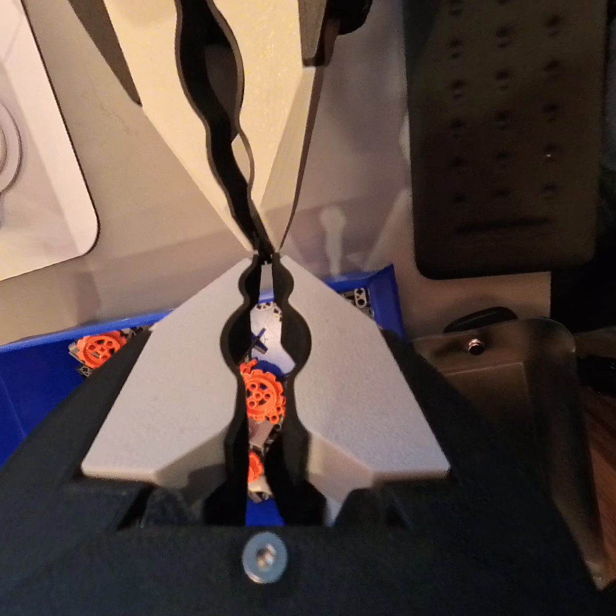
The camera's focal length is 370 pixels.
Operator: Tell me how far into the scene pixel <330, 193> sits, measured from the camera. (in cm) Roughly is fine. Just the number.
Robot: 27
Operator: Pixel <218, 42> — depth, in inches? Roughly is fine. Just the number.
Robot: 7
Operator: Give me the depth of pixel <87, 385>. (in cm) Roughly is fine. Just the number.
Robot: 7
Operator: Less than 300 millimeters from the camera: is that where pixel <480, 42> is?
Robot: Yep
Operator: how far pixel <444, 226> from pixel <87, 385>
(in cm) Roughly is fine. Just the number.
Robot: 23
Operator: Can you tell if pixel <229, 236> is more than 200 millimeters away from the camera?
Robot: Yep
